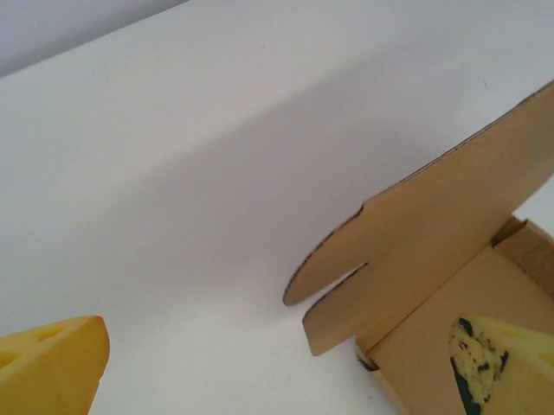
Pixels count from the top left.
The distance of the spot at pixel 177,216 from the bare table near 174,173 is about 1.6 in.
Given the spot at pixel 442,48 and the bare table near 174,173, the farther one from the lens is the spot at pixel 442,48.
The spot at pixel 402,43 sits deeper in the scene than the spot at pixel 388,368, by 4.5 in.
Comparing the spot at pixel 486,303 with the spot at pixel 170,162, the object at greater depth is the spot at pixel 170,162.
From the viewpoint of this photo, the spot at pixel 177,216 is 10.8 in away.
